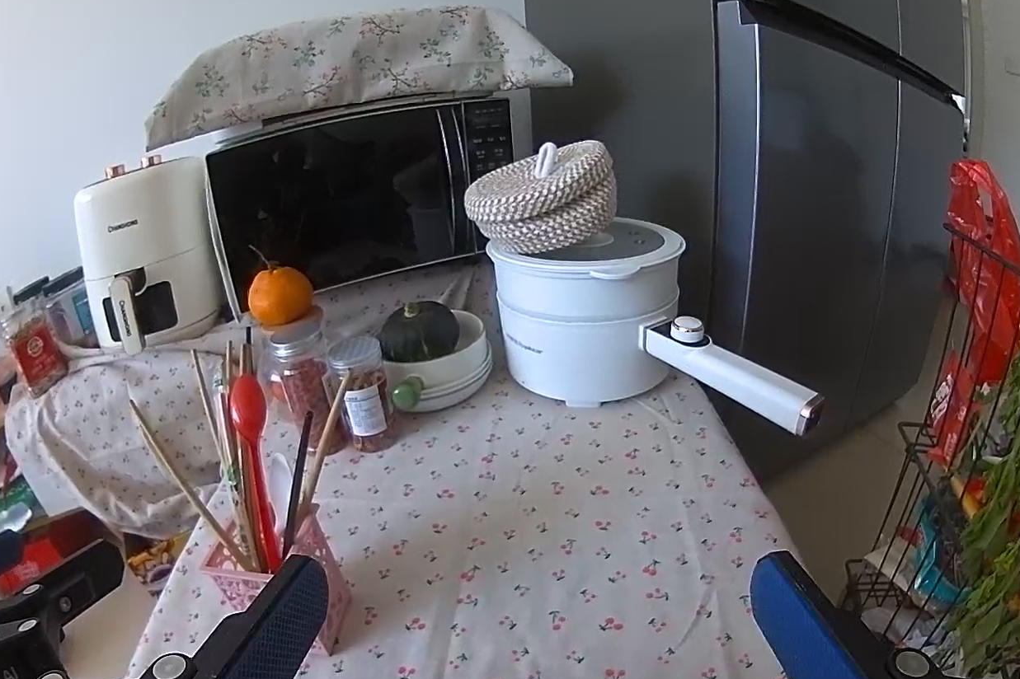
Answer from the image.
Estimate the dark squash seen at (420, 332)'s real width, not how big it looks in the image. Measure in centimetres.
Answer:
Approximately 10.8cm.
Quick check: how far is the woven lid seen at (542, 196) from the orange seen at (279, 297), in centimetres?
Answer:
34.4cm
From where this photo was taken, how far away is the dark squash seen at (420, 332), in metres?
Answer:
Its depth is about 0.631m.
